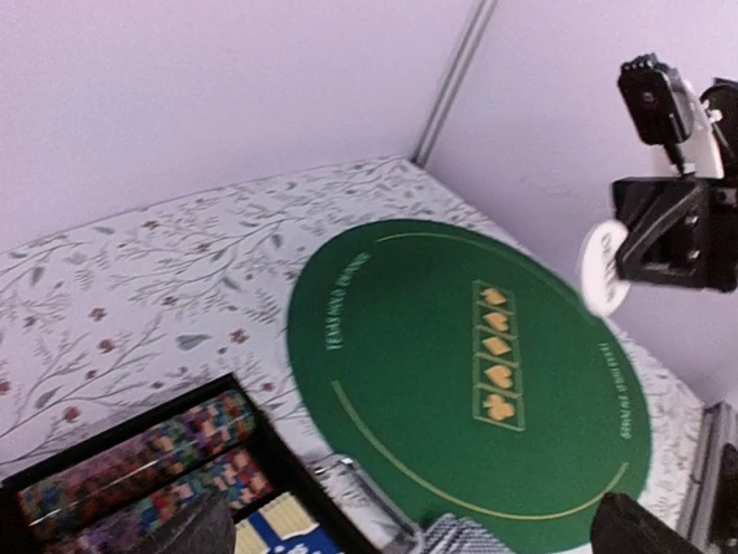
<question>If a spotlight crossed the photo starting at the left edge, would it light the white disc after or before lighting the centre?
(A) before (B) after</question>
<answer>B</answer>
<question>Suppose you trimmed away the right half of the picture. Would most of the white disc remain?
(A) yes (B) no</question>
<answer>B</answer>
